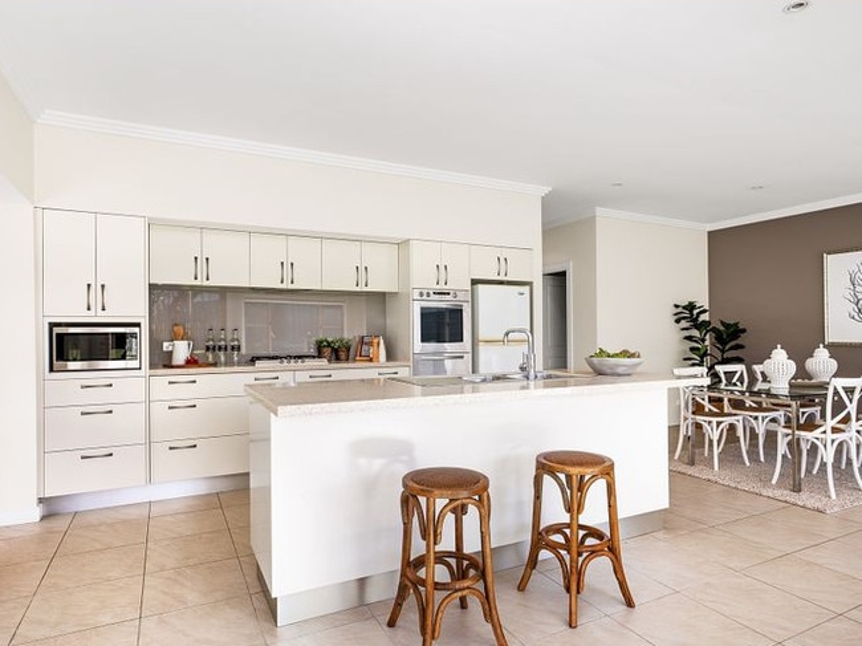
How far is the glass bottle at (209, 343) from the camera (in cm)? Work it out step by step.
Opposite edges: (210, 328), (210, 364)
Actual span: about 30.8 cm
Span in the image = 364 - 328 = 36 px
Focal length: about 530 px
Distance = focal length * actual span / span in the image = 530 * 30.8 / 36 = 453.4 cm
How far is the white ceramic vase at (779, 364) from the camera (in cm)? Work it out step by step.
Opposite edges: (779, 344), (779, 390)
Actual span: about 40.3 cm
Span in the image = 390 - 344 = 46 px
Distance = focal length * actual span / span in the image = 530 * 40.3 / 46 = 464.3 cm
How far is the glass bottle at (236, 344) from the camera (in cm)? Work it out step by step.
Opposite edges: (234, 328), (236, 365)
Actual span: about 32.5 cm
Span in the image = sqrt((236 - 234)^2 + (365 - 328)^2) = 37 px
Distance = focal length * actual span / span in the image = 530 * 32.5 / 37 = 465.5 cm
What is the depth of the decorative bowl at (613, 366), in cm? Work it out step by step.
Opposite edges: (586, 363), (641, 365)
Actual span: about 32.3 cm
Span in the image = sqrt((641 - 586)^2 + (365 - 363)^2) = 55 px
Distance = focal length * actual span / span in the image = 530 * 32.3 / 55 = 311.3 cm
